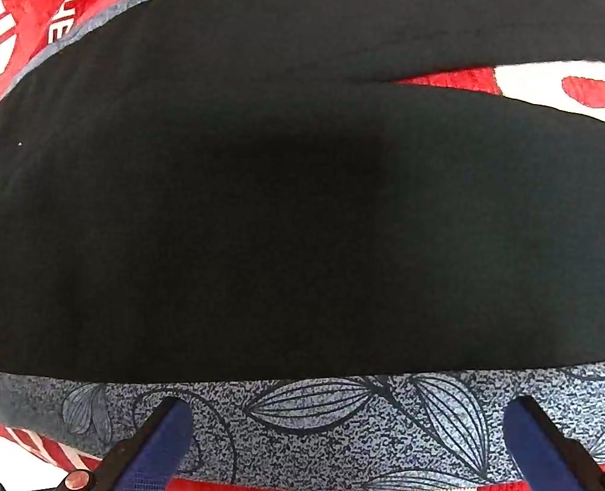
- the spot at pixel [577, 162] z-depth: 0.127 metres
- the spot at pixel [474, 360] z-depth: 0.120 metres
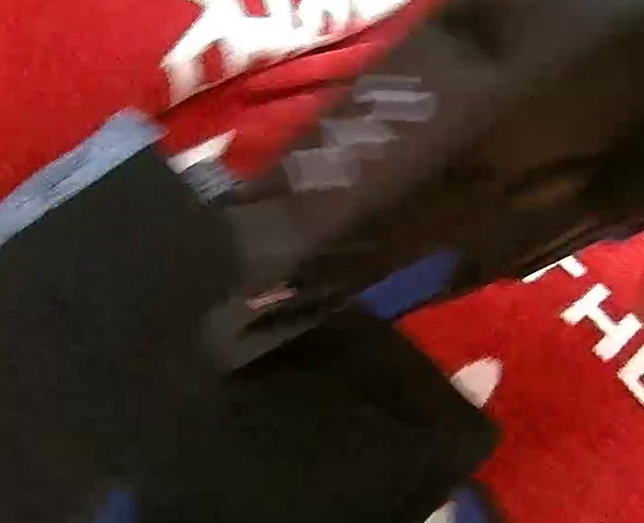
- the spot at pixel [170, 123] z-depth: 0.266 metres
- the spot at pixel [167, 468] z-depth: 0.161 metres
